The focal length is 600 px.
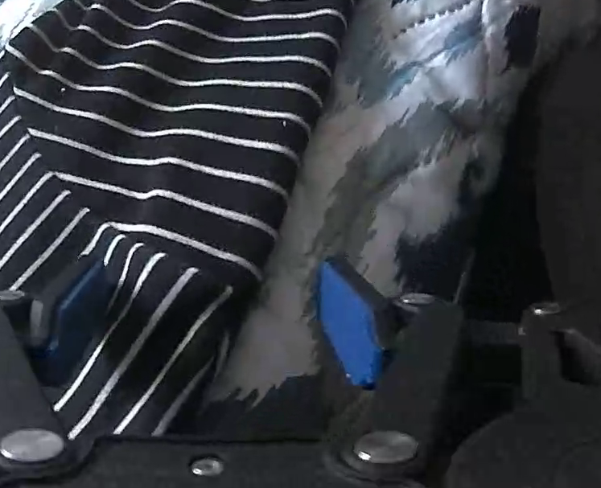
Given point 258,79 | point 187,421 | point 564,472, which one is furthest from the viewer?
point 258,79

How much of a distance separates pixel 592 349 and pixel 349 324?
4.5cm

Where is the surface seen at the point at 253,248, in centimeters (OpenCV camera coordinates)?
(-1.2, 0.1, 15.7)

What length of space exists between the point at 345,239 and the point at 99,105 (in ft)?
0.303

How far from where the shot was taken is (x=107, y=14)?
0.207 metres

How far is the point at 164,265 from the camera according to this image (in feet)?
0.504

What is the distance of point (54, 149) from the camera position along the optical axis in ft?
0.592

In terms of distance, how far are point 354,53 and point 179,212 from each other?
0.084 m

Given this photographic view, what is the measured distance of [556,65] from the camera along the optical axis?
201 millimetres

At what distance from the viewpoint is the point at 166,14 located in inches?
8.15

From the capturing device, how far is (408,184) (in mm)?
177

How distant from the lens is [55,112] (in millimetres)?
187

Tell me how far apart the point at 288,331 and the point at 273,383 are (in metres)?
0.014

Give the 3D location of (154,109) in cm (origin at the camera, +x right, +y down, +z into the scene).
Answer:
(-4.7, -4.3, 18.7)

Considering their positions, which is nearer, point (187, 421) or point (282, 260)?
point (187, 421)

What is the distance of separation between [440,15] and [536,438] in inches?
6.78

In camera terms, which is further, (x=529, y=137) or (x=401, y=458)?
(x=529, y=137)

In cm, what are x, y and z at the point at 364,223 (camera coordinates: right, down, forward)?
(1.8, -0.5, 17.1)

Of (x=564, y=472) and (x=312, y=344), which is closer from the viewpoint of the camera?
(x=564, y=472)

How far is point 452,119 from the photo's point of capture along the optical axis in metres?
0.186

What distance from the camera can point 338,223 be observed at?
170mm

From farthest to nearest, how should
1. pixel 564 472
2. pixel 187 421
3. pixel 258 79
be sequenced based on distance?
pixel 258 79
pixel 187 421
pixel 564 472

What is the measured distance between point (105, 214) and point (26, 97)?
0.062m
